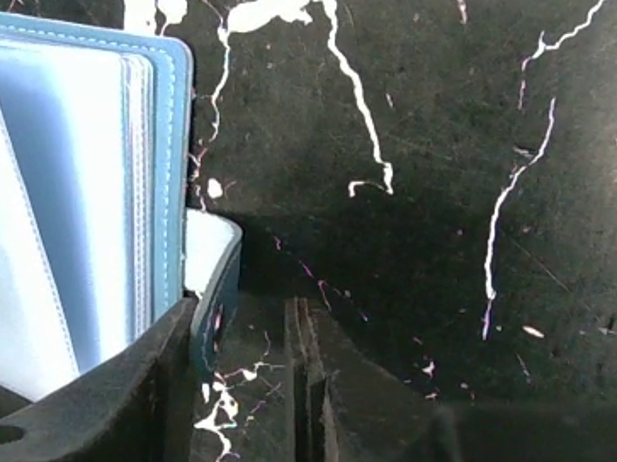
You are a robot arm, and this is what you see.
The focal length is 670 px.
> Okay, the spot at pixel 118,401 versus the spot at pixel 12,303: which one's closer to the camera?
The spot at pixel 118,401
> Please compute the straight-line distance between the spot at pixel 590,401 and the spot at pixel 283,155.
8.6 cm
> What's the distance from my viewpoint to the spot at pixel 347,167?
14.7 cm
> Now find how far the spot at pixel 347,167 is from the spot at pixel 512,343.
5.3 cm
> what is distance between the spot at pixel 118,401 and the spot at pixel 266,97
8.2 cm
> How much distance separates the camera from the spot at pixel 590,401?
14.7 cm
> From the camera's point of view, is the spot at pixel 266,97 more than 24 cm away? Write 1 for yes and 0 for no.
0
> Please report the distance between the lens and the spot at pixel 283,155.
15.2 cm
